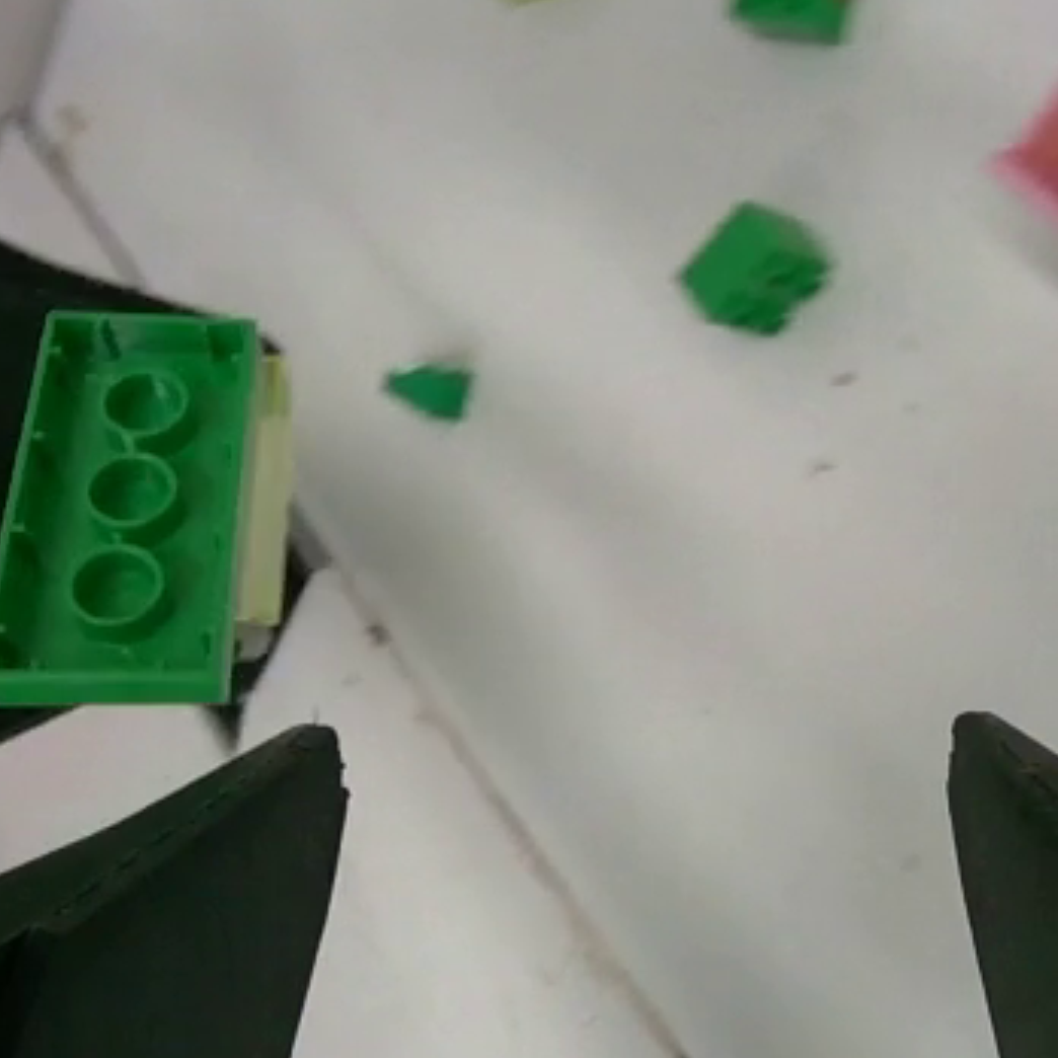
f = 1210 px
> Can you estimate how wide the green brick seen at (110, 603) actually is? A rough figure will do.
3 cm wide.
